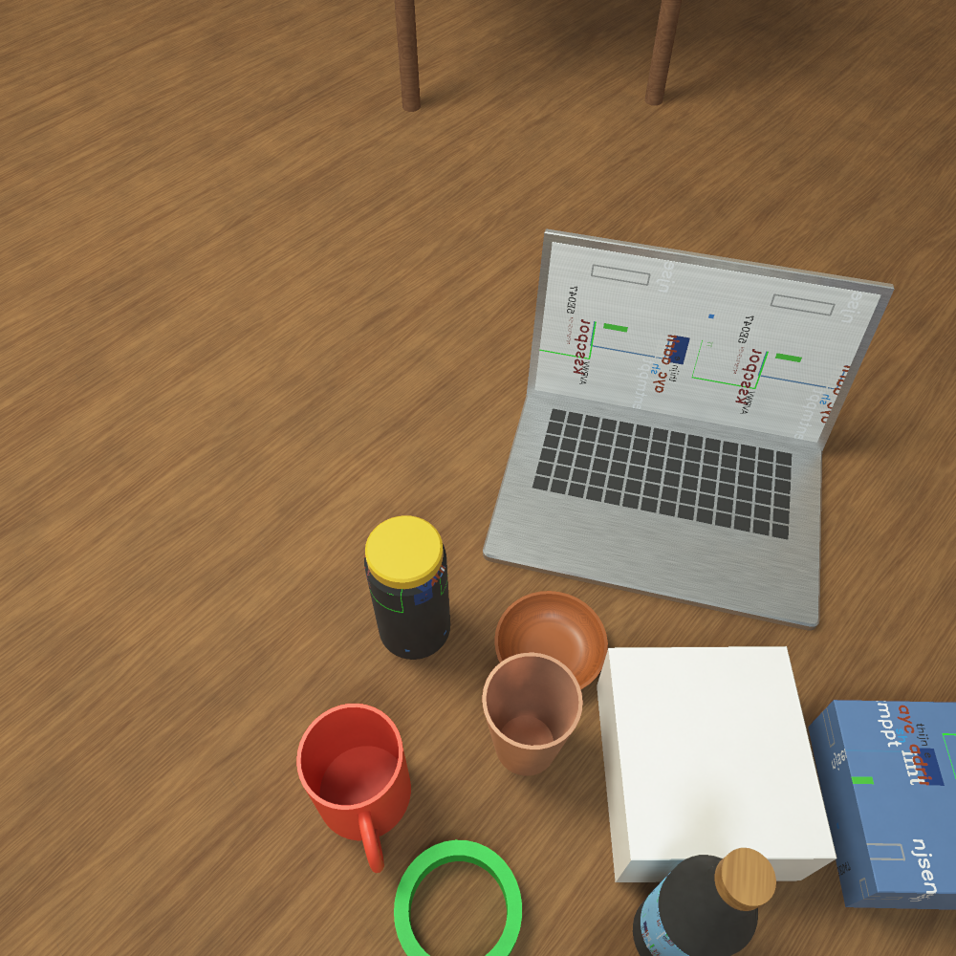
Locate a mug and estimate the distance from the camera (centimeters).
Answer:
(355, 773), 72.8 centimeters

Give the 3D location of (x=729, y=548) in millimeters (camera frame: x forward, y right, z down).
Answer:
(848, 252, 70)

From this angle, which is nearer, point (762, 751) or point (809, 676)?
point (762, 751)

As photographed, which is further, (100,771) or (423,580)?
(100,771)

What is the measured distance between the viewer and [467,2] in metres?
1.51

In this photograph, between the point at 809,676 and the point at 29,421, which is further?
the point at 29,421

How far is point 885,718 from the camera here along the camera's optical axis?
69.1cm

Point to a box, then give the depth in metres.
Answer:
[708, 761], 0.653 metres

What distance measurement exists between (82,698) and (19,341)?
0.49 meters

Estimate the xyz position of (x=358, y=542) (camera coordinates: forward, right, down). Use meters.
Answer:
(0.866, -0.121, 0.066)

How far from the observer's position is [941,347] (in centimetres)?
102.5

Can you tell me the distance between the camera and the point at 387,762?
73.3 cm

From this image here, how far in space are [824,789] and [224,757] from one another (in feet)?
1.69

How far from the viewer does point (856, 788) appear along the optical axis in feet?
2.16

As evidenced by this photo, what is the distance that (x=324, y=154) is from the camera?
4.101ft

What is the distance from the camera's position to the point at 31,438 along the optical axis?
943 millimetres

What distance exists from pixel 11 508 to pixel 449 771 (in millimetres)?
538

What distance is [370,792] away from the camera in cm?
71.9

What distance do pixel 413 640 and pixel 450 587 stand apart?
9.7cm
